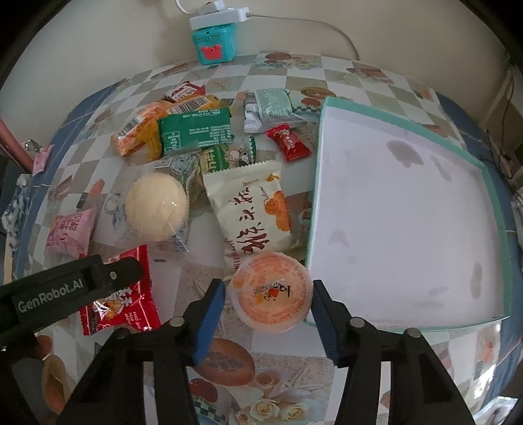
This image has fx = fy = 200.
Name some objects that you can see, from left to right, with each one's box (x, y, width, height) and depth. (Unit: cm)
- red snack packet: [79, 245, 82, 90]; 12.1 cm
- orange snack packet: [111, 100, 61, 61]; 19.8 cm
- round bread in plastic: [125, 173, 63, 69]; 13.5 cm
- green snack packet: [158, 108, 75, 47]; 16.8 cm
- red snack packet: [164, 81, 42, 22]; 21.8 cm
- orange snack packet: [168, 95, 53, 20]; 18.1 cm
- green snack packet: [200, 137, 56, 39]; 16.8 cm
- orange snack packet: [203, 161, 90, 119]; 14.7 cm
- round bread in plastic: [228, 252, 85, 81]; 11.1 cm
- red snack packet: [266, 124, 45, 38]; 18.2 cm

